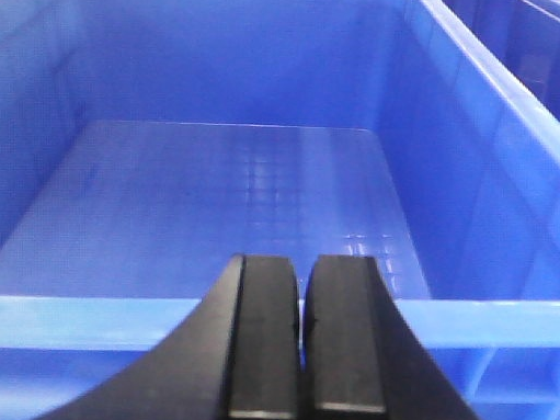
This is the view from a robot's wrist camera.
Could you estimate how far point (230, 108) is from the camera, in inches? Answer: 21.4 inches, roughly.
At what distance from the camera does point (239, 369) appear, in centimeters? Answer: Estimated at 8.5 centimeters.
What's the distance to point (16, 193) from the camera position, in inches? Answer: Roughly 16.2 inches.
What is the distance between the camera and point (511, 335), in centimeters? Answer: It's 14.2 centimeters away.
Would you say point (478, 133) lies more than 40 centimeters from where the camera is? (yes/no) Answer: No
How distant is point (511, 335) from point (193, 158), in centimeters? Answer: roughly 39.4 centimeters
